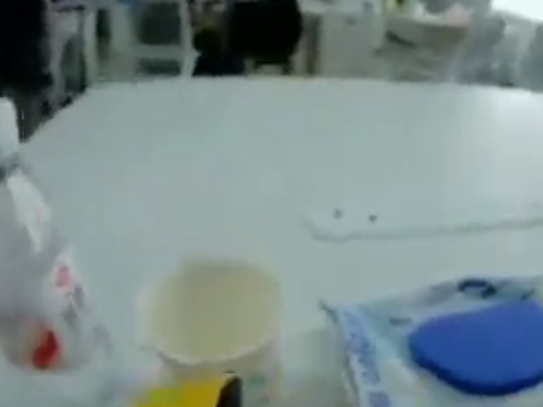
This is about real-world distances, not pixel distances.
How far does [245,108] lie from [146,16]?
1909mm

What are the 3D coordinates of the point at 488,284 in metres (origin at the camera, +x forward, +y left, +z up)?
(0.291, -0.164, -0.065)

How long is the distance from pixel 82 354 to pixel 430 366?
0.20 metres

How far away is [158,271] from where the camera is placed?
0.34 meters

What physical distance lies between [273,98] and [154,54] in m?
1.83

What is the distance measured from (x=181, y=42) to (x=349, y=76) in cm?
131.4

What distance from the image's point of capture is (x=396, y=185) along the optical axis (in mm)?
454

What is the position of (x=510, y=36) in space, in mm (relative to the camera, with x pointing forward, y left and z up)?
(2090, -1356, 1031)

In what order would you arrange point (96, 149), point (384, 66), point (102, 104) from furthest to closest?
point (384, 66) → point (102, 104) → point (96, 149)

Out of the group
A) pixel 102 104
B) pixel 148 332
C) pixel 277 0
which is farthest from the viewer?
pixel 277 0

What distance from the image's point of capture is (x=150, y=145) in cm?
57.1

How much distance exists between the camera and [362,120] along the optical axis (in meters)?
0.65

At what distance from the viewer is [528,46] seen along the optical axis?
1.90 metres

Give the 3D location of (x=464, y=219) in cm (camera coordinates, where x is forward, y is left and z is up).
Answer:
(38.7, -19.0, -1.6)

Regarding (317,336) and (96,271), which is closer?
(317,336)

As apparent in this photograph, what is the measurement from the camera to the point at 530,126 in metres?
0.67

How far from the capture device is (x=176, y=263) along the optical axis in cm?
34.6

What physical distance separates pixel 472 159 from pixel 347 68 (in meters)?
2.58

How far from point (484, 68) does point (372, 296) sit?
243.6 centimetres

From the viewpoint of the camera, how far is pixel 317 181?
0.46 metres

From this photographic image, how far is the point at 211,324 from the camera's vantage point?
0.609 feet

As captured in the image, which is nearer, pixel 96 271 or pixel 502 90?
pixel 96 271

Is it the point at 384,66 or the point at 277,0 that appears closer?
the point at 277,0
